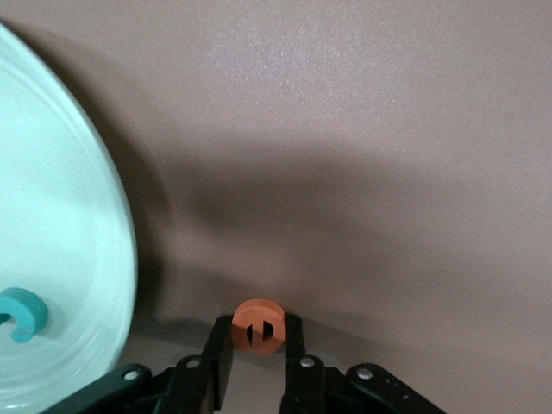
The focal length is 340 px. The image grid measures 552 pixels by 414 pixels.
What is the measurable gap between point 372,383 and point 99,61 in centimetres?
15.2

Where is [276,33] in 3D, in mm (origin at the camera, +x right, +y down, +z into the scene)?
(-1, -67, 125)

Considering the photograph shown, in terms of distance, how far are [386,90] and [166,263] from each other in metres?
0.117

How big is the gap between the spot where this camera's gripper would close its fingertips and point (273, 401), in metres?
0.034

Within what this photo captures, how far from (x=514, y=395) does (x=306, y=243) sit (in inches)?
4.99

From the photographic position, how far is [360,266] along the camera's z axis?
0.146 m

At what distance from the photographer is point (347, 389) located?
10.9cm

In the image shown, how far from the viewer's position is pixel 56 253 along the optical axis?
0.479ft

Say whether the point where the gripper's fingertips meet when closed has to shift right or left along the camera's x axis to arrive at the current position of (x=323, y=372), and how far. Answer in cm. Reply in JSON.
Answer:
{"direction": "right", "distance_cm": 2.5}

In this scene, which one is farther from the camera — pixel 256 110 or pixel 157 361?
pixel 157 361

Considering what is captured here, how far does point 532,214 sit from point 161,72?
0.161 metres

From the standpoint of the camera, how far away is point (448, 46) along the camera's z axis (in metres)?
0.124

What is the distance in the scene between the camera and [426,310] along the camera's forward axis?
5.92 inches

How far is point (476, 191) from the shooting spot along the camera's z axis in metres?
0.137

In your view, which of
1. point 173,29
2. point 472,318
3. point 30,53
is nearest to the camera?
point 30,53

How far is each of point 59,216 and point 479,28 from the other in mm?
182

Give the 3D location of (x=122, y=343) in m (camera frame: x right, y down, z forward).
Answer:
(-0.060, 0.052, 0.129)

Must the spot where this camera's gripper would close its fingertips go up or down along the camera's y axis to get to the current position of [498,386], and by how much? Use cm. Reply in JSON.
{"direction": "down", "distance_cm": 2.2}

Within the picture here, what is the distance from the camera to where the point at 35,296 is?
15.1 cm

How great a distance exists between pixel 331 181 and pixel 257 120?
0.039m

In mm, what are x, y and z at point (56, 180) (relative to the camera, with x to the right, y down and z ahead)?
(-92, -12, 138)

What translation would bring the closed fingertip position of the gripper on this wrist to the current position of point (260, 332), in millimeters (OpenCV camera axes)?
(2, -10, -20)

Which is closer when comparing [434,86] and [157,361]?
[434,86]

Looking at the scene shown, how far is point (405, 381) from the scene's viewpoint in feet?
0.525

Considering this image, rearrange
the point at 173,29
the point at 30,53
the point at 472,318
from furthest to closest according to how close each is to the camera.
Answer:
the point at 472,318 > the point at 173,29 > the point at 30,53

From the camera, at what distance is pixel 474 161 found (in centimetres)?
13.4
